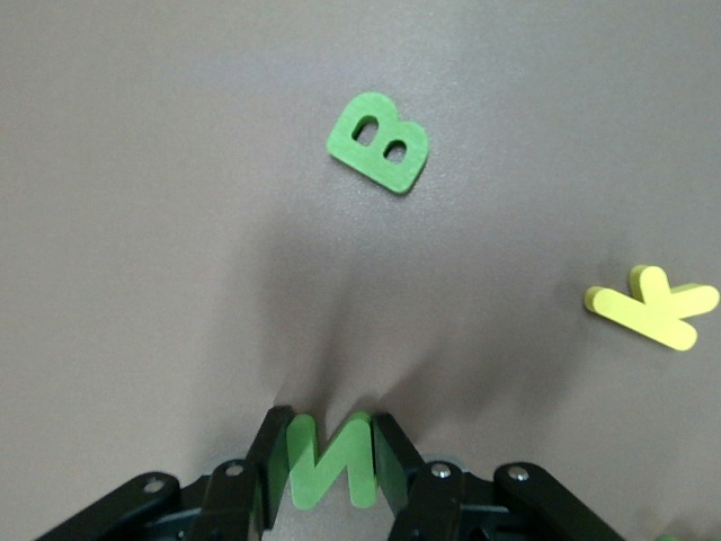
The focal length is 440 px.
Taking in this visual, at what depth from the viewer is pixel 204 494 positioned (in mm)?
112

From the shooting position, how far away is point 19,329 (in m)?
0.16

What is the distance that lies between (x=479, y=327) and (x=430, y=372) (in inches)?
0.89

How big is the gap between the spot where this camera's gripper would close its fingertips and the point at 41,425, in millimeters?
112

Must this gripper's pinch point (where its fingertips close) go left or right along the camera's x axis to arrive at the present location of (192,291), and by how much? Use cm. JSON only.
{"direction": "left", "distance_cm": 5.0}

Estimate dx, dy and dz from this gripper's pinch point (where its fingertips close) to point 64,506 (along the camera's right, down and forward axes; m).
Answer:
(-0.104, 0.030, 0.002)

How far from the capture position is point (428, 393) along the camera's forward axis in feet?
0.49

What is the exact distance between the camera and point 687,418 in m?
0.14

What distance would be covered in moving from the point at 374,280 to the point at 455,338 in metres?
0.03

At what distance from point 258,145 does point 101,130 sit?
0.06m

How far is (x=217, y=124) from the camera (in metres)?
0.15

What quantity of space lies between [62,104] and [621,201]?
0.20m

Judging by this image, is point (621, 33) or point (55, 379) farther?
point (55, 379)

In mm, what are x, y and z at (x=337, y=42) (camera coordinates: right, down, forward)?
(-9, -77, 145)

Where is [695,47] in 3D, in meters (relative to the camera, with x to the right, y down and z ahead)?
(0.104, -0.070, 0.135)

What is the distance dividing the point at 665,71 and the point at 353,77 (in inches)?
3.91

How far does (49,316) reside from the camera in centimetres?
16.1

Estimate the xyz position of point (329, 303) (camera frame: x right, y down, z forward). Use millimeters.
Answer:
(-12, 11, 151)

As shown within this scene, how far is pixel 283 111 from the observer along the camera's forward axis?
0.15m

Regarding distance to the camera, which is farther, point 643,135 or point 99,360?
point 99,360

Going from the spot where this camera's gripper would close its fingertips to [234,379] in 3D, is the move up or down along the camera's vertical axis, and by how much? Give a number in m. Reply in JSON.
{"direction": "up", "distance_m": 0.021}

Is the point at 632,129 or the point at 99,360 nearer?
the point at 632,129

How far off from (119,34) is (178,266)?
84 mm

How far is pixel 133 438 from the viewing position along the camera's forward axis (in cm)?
16.1

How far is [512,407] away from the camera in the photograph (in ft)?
0.48
